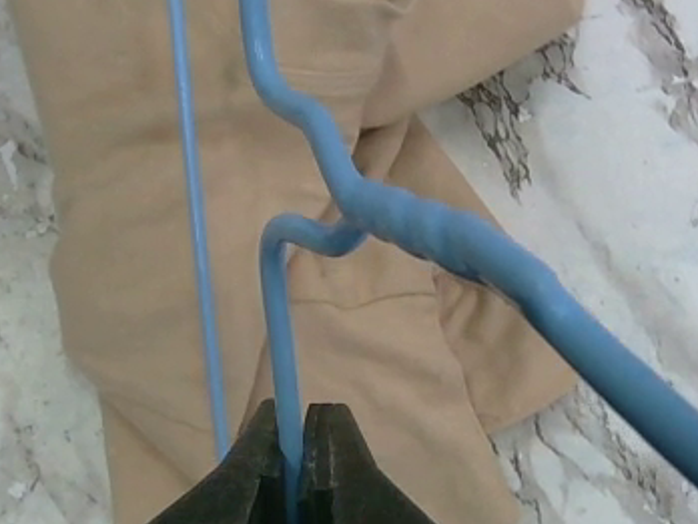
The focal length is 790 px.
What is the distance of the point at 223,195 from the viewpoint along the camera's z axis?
0.877 feet

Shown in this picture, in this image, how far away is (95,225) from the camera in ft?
0.854

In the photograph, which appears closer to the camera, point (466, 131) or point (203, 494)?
point (203, 494)

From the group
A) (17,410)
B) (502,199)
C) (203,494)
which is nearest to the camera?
(203,494)

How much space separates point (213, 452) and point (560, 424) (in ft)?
0.484

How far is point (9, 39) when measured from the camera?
327mm

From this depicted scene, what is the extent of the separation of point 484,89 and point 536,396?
0.135 m

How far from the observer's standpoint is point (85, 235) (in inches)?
10.24

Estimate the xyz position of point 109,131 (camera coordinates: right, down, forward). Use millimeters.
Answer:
(-80, -43, 267)

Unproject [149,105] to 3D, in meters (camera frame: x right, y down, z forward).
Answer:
(-0.066, -0.051, 0.264)

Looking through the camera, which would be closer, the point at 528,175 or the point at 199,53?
the point at 199,53

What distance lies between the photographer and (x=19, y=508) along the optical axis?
11.45 inches

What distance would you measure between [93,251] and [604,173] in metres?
0.218

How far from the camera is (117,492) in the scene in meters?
0.288

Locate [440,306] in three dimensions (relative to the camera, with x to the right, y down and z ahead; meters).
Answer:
(0.036, 0.018, 0.312)

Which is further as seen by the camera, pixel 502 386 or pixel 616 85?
pixel 616 85

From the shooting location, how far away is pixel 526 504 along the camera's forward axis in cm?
31.6

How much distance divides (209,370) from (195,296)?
2.5 cm

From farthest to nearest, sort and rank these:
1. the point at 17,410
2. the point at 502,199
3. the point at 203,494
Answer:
the point at 502,199
the point at 17,410
the point at 203,494

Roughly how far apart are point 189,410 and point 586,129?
211 mm

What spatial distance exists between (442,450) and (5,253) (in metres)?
0.186

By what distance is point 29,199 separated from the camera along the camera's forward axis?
315 millimetres

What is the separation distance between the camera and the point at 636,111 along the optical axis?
0.357 meters
